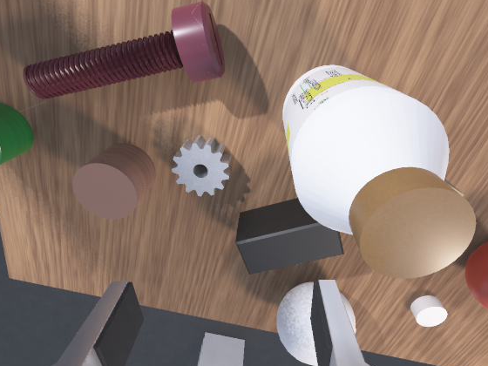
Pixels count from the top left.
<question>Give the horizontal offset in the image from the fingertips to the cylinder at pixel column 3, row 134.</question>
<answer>14.8 centimetres to the left</answer>
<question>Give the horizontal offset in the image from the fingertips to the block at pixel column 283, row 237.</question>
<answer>3.1 centimetres to the right</answer>
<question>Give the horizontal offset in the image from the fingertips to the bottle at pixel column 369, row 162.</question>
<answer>4.9 centimetres to the right</answer>
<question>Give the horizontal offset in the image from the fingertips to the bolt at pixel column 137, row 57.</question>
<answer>5.3 centimetres to the left</answer>
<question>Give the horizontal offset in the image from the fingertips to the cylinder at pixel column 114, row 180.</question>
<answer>7.8 centimetres to the left</answer>
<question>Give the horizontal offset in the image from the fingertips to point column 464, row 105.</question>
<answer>15.0 centimetres to the right</answer>
